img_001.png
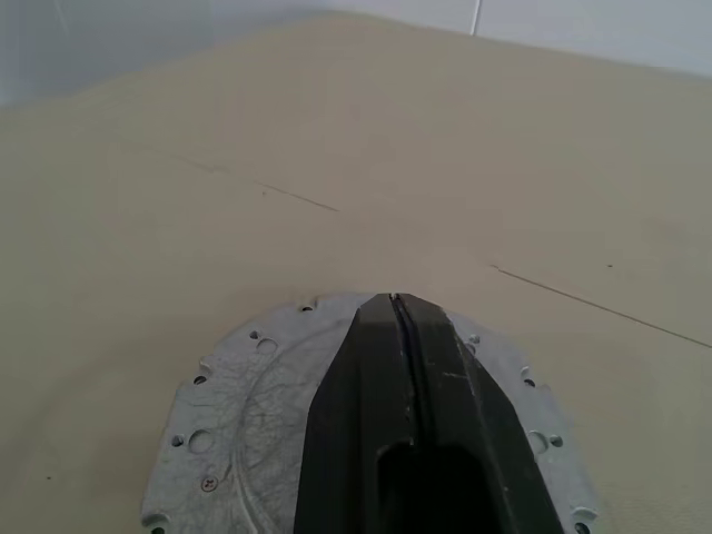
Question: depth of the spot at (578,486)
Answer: Depth: 8.5 cm.

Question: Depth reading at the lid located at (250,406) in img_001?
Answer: Maybe 9.3 cm.

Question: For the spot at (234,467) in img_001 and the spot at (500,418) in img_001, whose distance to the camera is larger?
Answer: The farther one is the spot at (234,467) in img_001.

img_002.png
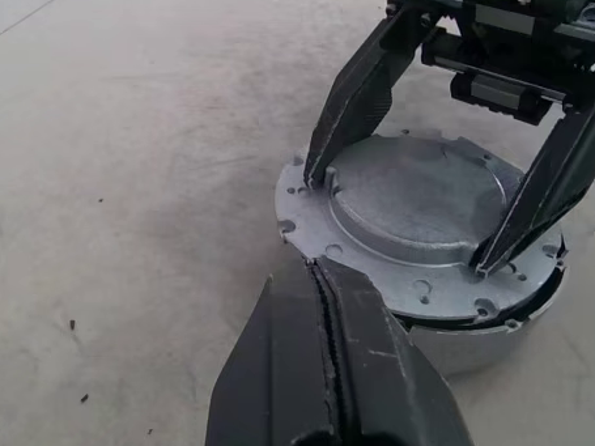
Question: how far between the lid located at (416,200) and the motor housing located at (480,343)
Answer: Roughly 4.9 cm in a straight line.

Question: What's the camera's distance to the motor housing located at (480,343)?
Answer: 15.7 cm, roughly.

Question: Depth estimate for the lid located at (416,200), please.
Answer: 17.5 cm from the camera.

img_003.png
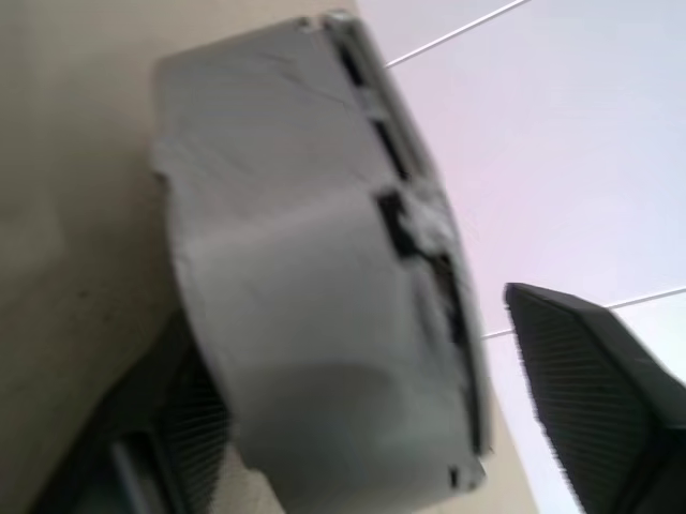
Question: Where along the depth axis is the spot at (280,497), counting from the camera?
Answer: 7.0 cm or so.

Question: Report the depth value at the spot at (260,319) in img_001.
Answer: About 11.7 cm from the camera.

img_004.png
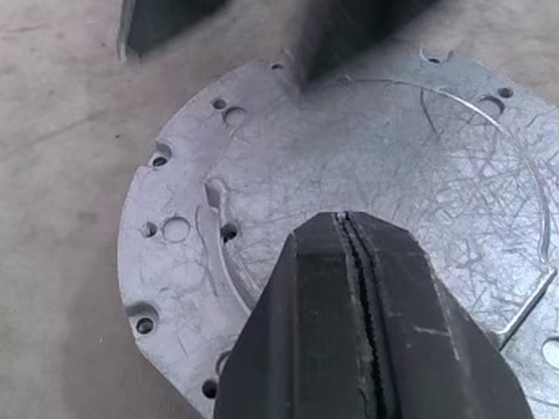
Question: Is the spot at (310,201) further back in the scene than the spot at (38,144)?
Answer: No

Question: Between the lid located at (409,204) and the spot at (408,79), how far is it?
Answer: Roughly 3.7 cm.

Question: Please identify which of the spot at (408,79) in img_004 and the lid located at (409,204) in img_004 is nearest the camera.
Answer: The lid located at (409,204) in img_004 is nearer the lens.

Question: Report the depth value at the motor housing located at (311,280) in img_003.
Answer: I'd say 6.2 cm.

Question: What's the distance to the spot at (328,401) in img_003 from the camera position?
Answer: The spot at (328,401) in img_003 sits about 6.4 cm away.

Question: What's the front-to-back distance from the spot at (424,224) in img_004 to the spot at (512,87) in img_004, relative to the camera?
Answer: Roughly 2.1 cm.

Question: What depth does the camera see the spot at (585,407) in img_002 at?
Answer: Around 17.0 cm.

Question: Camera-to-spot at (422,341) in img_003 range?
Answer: 6.4 cm, roughly.

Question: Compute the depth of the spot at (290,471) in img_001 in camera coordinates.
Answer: About 8.1 cm.

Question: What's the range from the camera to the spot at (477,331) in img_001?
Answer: It's roughly 12.0 cm from the lens.

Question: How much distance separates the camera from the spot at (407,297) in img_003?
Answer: 6.3 cm, roughly.

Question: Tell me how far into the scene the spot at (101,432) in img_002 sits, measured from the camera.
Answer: 14.7 cm from the camera.

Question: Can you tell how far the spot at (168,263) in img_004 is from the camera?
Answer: Depth: 11.9 cm.

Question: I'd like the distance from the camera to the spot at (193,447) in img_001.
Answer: Its depth is about 8.7 cm.

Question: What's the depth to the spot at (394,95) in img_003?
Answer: Somewhere near 7.3 cm.

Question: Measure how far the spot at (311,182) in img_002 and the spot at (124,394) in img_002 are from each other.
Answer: It's about 9.4 cm.

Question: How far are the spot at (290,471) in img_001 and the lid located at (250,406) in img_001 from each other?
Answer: Just about 1.8 cm.

